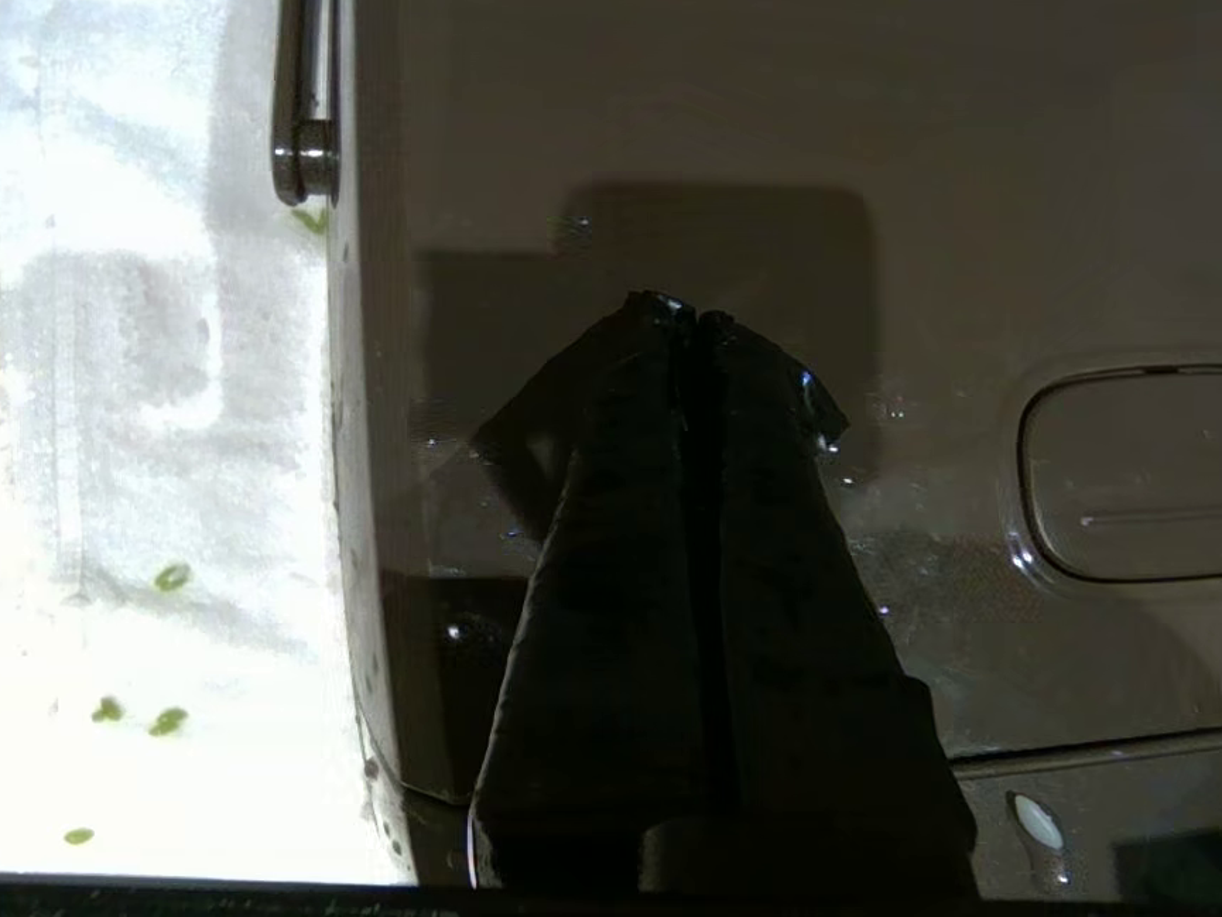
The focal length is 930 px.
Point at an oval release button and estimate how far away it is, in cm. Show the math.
Pixel: (1190, 474)
Edges: (1179, 366), (1192, 579)
Apparent span = sqrt((1192 - 1179)**2 + (579 - 366)**2) = 213 px
Actual span ~ 4.4 cm
Distance from the camera = focal length * actual span / apparent span = 930 * 4.4 / 213 = 19.2 cm
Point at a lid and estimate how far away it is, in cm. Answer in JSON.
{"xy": [958, 154], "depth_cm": 19.7}
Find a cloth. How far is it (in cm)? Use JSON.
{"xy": [110, 325], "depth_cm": 30.7}
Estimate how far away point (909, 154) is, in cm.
19.5
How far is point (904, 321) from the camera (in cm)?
18.7
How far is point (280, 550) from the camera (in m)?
0.305
